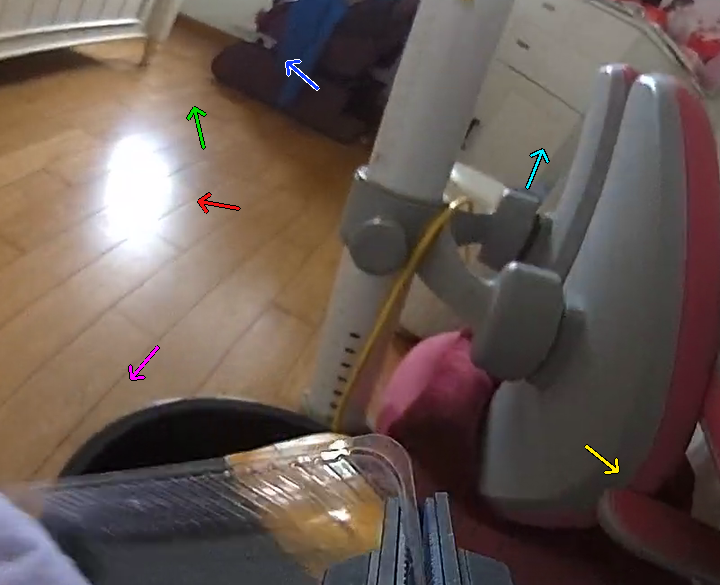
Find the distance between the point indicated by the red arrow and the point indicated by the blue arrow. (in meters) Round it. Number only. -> 1.1
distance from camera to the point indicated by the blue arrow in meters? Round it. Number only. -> 2.3
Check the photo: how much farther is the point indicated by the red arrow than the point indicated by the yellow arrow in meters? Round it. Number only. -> 1.2
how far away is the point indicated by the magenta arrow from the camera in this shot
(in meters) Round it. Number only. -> 0.9
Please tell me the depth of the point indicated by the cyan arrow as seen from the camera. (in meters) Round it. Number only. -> 1.9
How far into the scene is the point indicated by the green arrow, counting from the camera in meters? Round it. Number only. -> 2.1
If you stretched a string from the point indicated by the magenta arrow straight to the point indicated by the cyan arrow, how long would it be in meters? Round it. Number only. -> 1.6
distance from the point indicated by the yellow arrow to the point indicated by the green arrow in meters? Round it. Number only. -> 2.2
